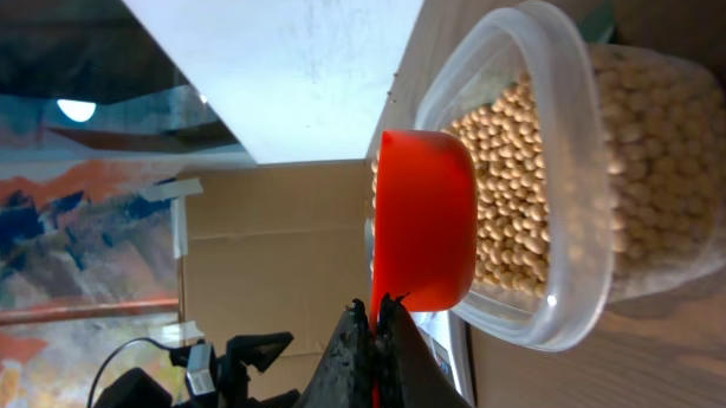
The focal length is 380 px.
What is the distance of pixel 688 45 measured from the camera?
139mm

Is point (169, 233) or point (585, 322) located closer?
point (585, 322)

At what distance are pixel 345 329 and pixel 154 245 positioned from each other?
1.295 meters

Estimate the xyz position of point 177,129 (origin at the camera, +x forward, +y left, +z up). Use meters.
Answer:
(1.218, 0.589, 0.238)

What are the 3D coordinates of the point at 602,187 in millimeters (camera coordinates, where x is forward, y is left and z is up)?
(96, -61, 4)

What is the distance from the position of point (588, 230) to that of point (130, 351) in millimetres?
1373

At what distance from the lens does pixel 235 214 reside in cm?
122.9

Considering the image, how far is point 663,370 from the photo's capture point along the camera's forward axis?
0.516ft

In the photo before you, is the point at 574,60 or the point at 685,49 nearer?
the point at 574,60

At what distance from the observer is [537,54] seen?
0.107 metres

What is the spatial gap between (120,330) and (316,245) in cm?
64.6

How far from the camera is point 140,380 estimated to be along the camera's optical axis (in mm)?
461

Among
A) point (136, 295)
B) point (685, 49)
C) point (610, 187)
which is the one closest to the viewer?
point (610, 187)

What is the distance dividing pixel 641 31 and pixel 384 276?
0.152 meters

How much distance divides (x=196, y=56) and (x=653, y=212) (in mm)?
604

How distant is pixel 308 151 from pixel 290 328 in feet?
1.788

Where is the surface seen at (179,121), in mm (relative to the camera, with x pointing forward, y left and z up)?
(1162, 558, 252)

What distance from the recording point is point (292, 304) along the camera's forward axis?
1201 millimetres

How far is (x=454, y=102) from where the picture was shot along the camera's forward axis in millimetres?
204

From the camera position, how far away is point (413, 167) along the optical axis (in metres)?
0.113

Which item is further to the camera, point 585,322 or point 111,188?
point 111,188

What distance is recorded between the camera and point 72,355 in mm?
1150

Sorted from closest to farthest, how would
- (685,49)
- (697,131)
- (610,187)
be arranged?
1. (610,187)
2. (697,131)
3. (685,49)
